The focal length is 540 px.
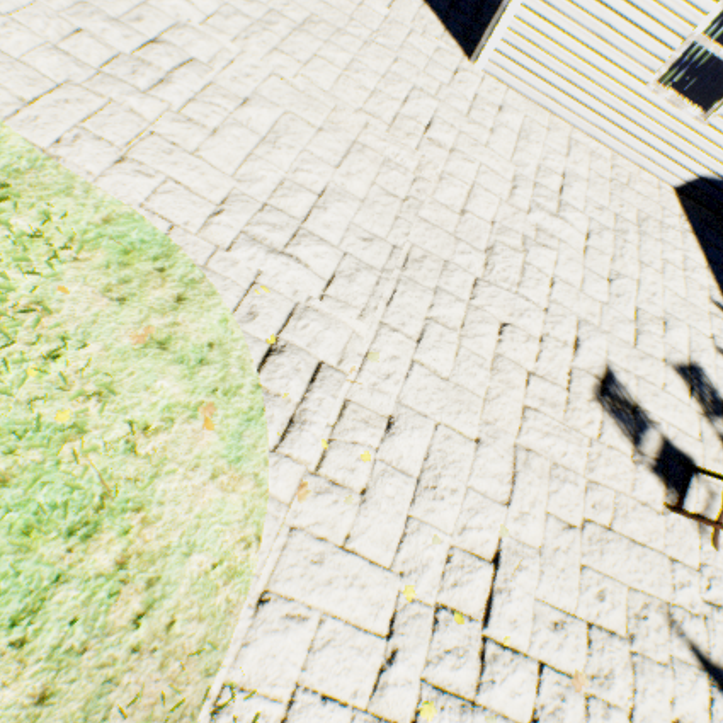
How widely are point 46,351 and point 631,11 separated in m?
7.18

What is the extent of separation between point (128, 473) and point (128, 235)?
6.05 feet

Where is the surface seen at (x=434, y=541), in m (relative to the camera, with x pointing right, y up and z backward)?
(0.55, -1.27, -4.03)

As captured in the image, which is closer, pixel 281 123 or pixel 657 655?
pixel 657 655

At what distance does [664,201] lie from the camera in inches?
290

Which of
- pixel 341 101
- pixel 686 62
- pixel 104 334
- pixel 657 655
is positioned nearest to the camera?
pixel 104 334

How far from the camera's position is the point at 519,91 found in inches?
287

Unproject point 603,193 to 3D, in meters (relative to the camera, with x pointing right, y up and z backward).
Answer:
(3.28, 2.29, -6.90)

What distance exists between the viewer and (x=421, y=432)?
14.4 ft

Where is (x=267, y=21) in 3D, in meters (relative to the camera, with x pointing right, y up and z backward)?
(-1.08, 3.98, -6.09)

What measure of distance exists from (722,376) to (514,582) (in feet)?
12.7

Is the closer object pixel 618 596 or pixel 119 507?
pixel 119 507

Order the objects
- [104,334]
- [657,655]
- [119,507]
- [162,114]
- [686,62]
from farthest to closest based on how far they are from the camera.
[686,62]
[162,114]
[657,655]
[104,334]
[119,507]

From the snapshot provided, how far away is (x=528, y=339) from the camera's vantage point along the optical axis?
5.23m

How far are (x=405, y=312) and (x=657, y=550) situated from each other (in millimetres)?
2980

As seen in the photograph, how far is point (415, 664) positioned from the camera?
12.0 feet

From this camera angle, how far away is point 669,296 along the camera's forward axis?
20.8ft

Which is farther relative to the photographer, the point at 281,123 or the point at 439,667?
the point at 281,123

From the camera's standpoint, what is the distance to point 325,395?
4.25m

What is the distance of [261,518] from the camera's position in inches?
147

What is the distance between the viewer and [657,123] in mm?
6957

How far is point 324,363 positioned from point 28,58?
369 centimetres

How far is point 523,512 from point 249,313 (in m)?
2.68
